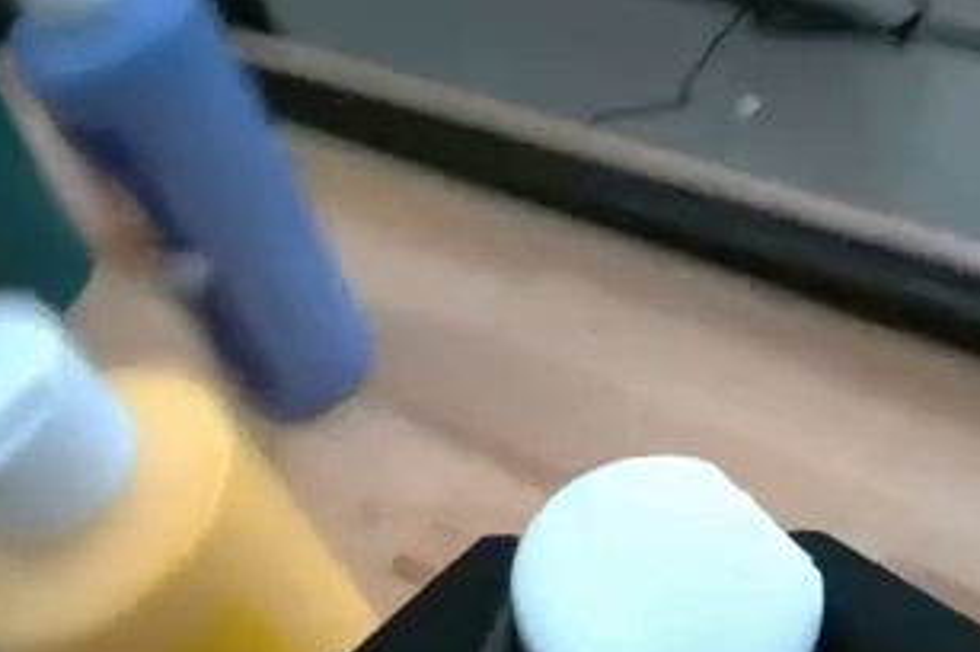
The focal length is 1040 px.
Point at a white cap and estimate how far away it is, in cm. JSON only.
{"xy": [662, 580], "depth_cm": 8.8}
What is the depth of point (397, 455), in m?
0.32
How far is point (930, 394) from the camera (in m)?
0.30
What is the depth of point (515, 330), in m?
0.35
